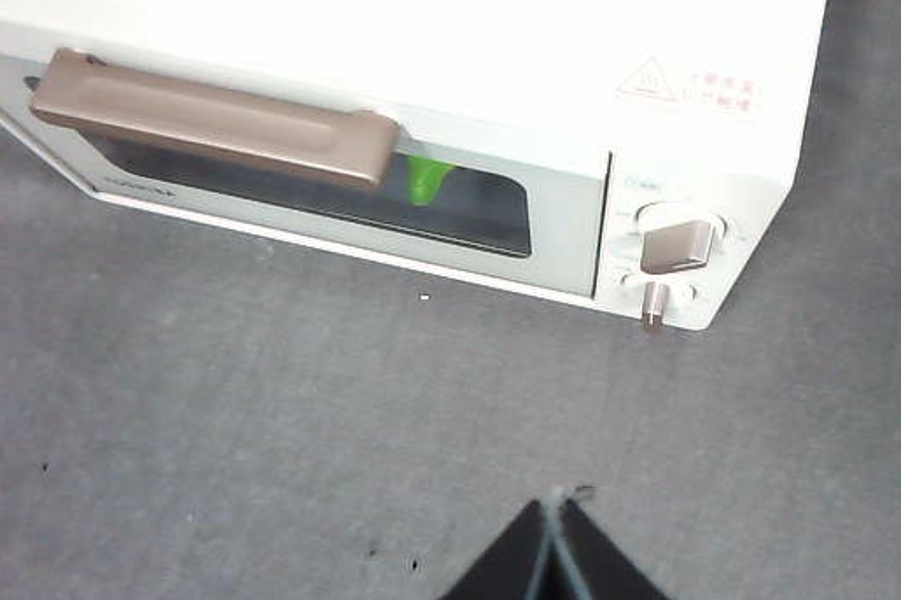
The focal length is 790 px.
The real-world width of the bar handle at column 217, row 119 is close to 1.0 inches.
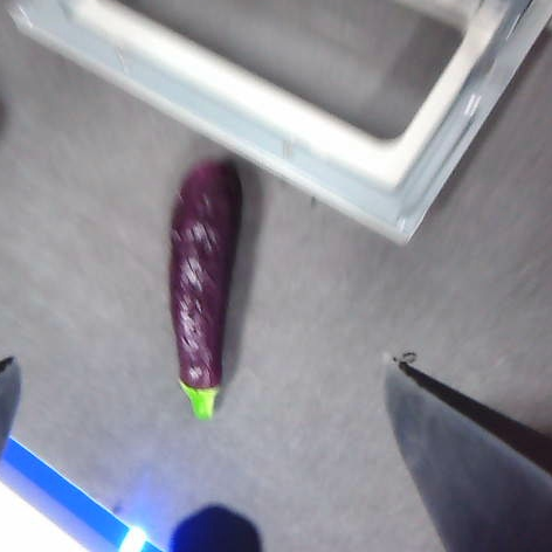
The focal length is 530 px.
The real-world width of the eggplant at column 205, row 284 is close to 1.5 inches.
